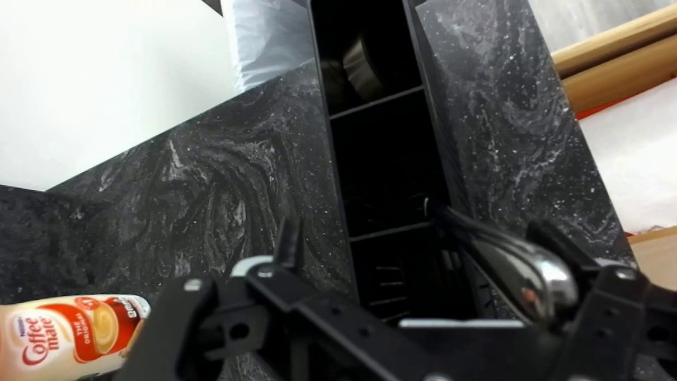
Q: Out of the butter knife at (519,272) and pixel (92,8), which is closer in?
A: butter knife at (519,272)
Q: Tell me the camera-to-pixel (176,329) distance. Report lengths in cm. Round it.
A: 9
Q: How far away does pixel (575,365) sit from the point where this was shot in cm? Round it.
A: 7
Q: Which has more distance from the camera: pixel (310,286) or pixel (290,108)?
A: pixel (290,108)
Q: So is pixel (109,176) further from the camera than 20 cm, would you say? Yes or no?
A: yes
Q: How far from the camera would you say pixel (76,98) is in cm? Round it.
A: 65
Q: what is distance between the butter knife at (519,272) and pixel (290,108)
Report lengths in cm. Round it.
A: 30
